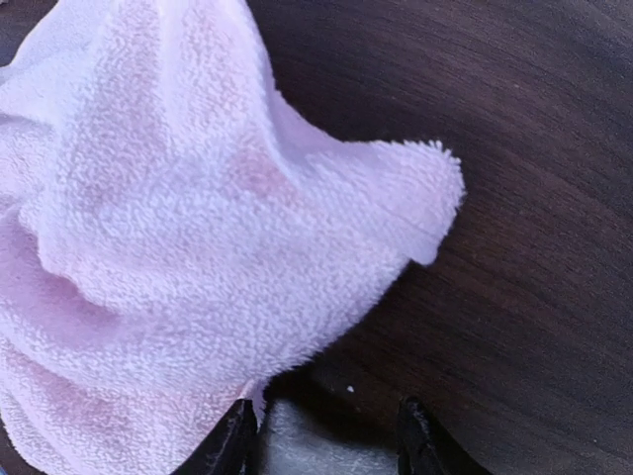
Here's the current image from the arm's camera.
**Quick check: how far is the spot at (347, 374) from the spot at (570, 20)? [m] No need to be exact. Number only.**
0.17

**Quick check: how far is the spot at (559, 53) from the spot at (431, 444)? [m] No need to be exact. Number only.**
0.14

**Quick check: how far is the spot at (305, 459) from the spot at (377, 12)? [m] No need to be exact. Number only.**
0.17

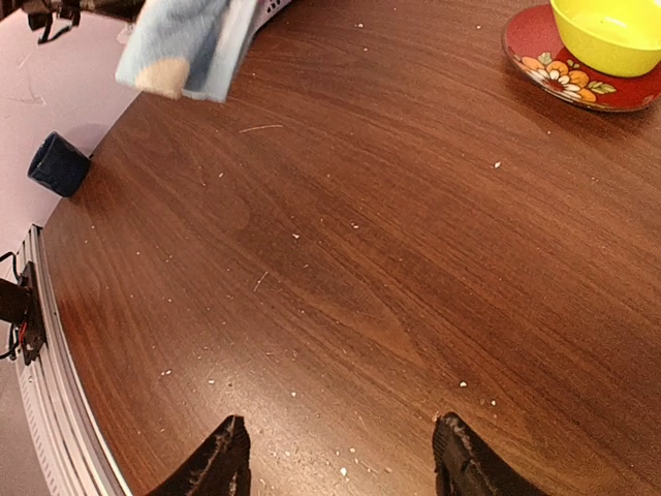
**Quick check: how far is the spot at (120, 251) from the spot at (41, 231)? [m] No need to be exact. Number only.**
0.37

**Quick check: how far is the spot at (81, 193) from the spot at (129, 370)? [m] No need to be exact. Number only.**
0.35

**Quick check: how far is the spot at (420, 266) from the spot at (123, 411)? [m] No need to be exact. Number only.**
0.30

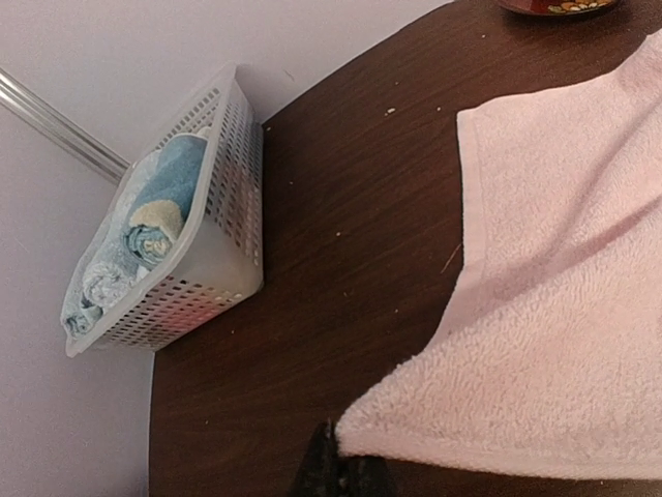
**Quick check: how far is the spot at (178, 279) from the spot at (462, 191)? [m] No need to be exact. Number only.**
0.21

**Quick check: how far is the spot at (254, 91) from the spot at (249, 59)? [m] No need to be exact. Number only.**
0.05

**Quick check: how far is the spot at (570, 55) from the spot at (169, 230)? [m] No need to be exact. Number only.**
0.35

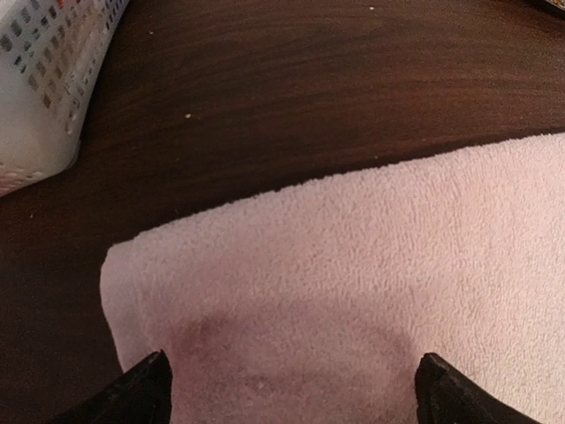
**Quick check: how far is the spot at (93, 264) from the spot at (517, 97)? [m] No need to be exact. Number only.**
0.26

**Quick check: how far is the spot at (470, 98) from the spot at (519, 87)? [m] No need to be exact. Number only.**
0.05

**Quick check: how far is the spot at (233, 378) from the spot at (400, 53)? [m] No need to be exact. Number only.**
0.19

